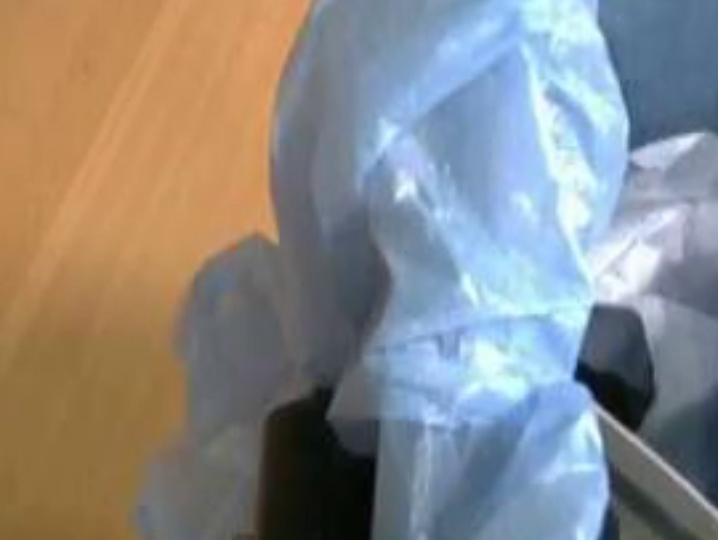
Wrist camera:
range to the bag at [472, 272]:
4 in.
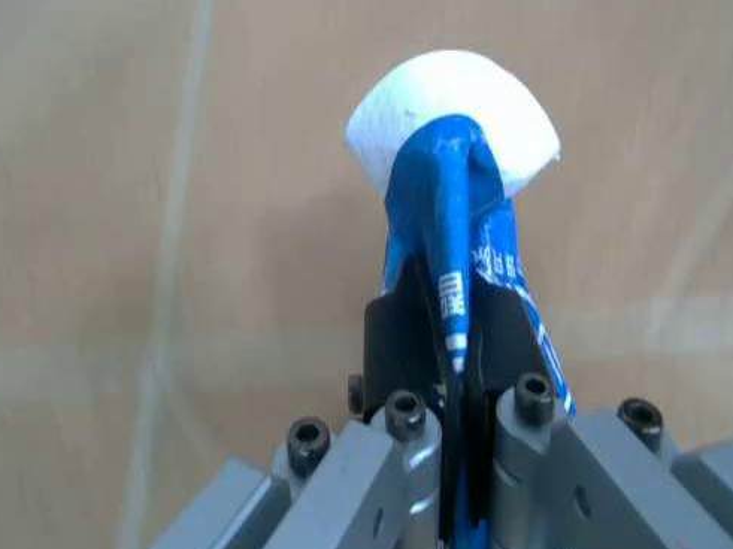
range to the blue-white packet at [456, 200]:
4 in.
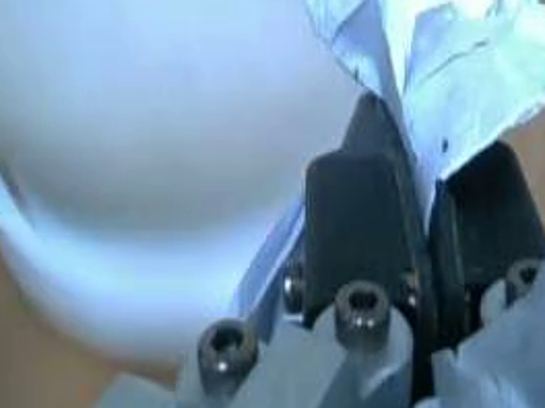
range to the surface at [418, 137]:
5 in.
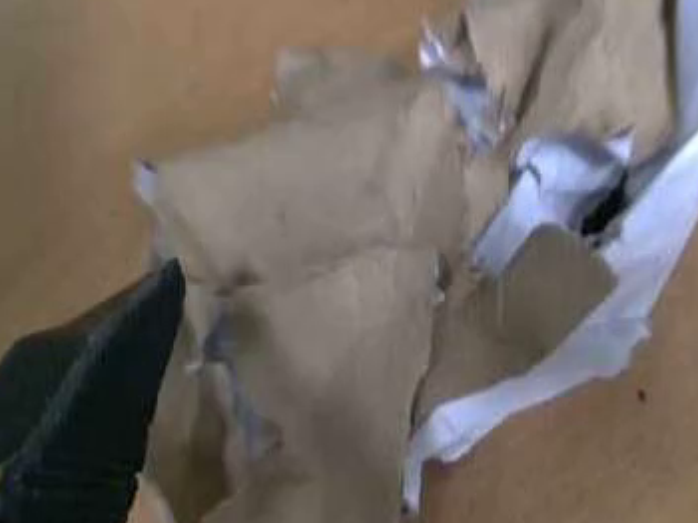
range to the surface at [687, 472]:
7 in.
